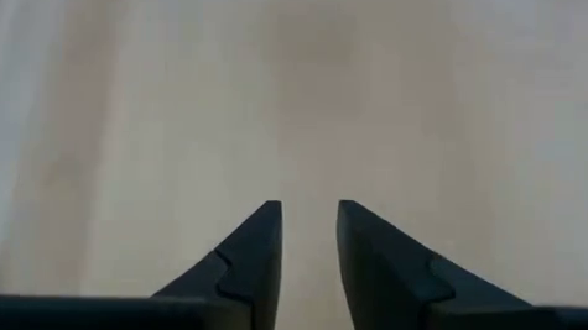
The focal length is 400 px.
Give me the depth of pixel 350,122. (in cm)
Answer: 20.3 centimeters
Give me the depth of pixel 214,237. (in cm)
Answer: 19.0 centimeters
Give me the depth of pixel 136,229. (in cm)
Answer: 19.4 centimeters
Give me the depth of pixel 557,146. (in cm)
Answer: 19.1 centimeters
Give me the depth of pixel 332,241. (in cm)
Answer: 18.5 centimeters
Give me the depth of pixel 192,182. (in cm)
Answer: 20.0 centimeters
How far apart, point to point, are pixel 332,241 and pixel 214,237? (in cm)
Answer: 5.5 centimeters
